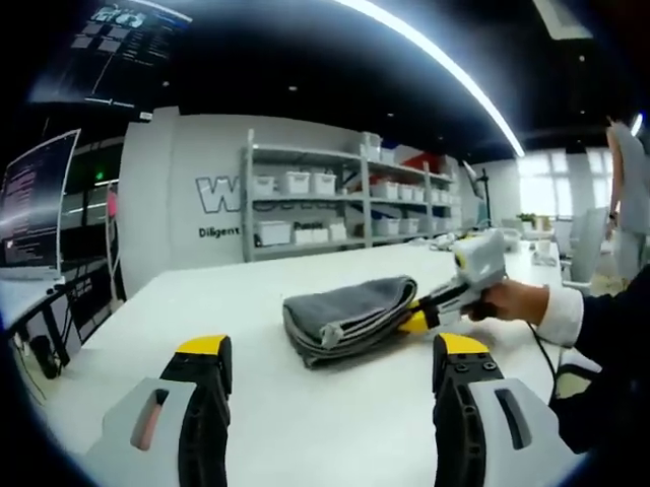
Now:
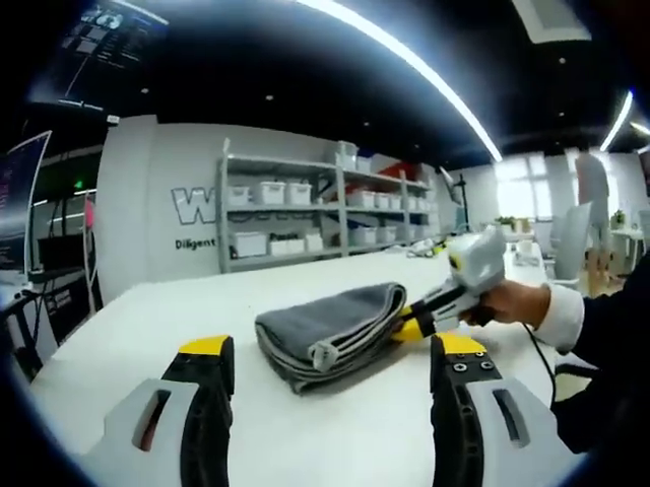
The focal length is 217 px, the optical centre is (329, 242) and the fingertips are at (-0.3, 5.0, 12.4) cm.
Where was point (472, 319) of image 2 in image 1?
[474, 314]
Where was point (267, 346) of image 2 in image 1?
[290, 325]
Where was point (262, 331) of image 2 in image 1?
[287, 312]
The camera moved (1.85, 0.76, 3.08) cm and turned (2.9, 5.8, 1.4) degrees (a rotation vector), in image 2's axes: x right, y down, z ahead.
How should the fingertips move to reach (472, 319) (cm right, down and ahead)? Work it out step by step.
Same point in image 1: (474, 314)
Lens distortion: too large to triangulate
Estimated depth ~ 23.8 cm
Right of the camera ~ 19.9 cm
Down from the camera ~ 10.6 cm
From the fingertips = (right, down, depth) - fingertips = (19.9, 10.6, 23.8) - (-0.3, 5.0, 12.4) = (20.2, 5.6, 11.4) cm
Between the fingers? no
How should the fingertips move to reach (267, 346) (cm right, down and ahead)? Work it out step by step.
Same point in image 1: (290, 325)
Lens distortion: too large to triangulate
Estimated depth ~ 25.1 cm
Right of the camera ~ -8.0 cm
Down from the camera ~ 13.5 cm
From the fingertips = (right, down, depth) - fingertips = (-8.0, 13.5, 25.1) - (-0.3, 5.0, 12.4) = (-7.7, 8.5, 12.7) cm
Between the fingers? no
